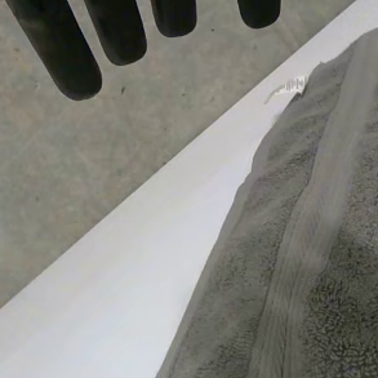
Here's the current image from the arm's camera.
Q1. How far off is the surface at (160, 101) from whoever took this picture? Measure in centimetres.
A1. 61.8 centimetres or so.

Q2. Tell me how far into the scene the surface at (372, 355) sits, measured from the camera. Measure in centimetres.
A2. Close to 18.6 centimetres.

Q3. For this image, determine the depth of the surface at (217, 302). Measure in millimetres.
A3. That's 299 millimetres.

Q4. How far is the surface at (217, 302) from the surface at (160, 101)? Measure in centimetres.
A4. I'd say 36.6 centimetres.

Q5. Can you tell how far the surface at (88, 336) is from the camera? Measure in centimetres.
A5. Close to 39.4 centimetres.

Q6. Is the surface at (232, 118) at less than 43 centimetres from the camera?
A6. No.

